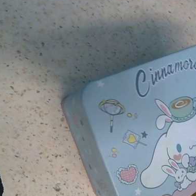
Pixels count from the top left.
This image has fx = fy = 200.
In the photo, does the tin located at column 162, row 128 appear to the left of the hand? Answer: No
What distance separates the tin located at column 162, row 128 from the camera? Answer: 175 millimetres
